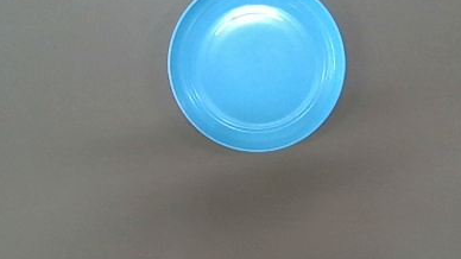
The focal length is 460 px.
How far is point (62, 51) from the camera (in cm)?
52.6
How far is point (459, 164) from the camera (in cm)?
57.4
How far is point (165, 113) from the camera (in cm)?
54.6
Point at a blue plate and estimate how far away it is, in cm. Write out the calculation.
Position in the image: (256, 55)
Edges: (169, 63), (345, 63)
Apparent size = 345 - 169 = 176 px
True size ≈ 19.7 cm
Distance = focal length · true size / apparent size = 460 · 19.7 / 176 = 51.5 cm
